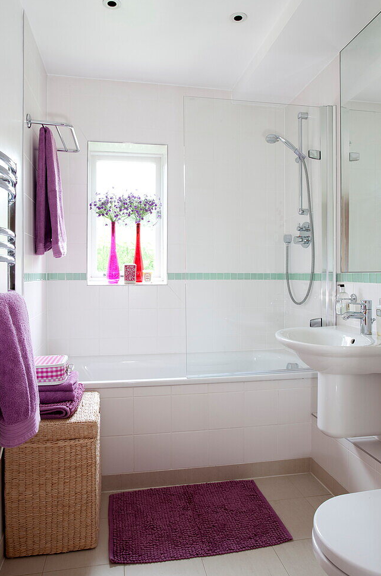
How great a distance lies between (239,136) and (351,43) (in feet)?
2.38

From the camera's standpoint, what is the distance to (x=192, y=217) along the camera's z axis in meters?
2.33

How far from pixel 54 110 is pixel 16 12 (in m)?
0.92

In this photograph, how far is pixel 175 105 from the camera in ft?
10.3

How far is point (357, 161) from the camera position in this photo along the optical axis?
2.16 m

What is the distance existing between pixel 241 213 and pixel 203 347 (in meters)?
0.79

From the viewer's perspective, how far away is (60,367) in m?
1.88

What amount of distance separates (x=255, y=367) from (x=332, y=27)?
6.12 feet

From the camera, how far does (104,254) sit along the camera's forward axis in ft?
10.8

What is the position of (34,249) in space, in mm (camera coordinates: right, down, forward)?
(-946, -232, 2482)

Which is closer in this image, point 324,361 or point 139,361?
point 324,361

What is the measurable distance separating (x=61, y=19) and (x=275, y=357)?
2.27m

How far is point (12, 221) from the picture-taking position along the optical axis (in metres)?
1.66

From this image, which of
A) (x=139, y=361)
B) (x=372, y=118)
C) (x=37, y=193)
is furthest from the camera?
(x=139, y=361)

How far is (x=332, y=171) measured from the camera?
2484 millimetres

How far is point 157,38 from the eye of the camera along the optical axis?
2.48m

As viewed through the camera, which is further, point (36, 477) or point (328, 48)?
point (328, 48)

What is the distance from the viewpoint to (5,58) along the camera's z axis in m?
1.83

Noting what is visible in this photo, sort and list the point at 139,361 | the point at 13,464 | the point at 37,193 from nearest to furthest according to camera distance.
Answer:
the point at 13,464 → the point at 37,193 → the point at 139,361

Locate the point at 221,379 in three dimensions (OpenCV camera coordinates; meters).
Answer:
(0.17, 0.50, 2.28)

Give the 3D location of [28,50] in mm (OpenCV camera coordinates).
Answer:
(-929, -1362, 2343)

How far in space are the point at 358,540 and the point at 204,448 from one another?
122cm

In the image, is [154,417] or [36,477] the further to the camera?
[154,417]
